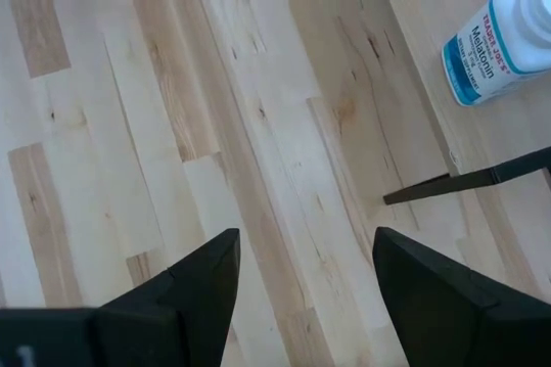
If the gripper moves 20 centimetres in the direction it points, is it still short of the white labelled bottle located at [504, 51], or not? No.
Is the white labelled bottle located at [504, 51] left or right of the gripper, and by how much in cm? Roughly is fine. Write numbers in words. Right by twelve centimetres.
